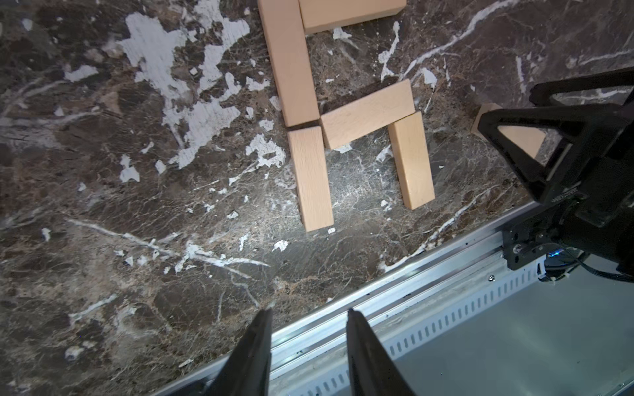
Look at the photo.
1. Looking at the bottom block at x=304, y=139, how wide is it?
0.029 m
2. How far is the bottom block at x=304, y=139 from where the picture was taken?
0.191 m
